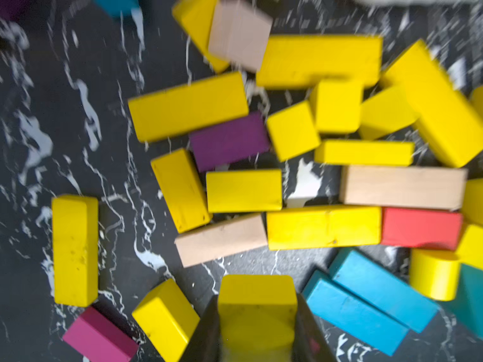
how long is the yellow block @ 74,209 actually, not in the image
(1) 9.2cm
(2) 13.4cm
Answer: 1
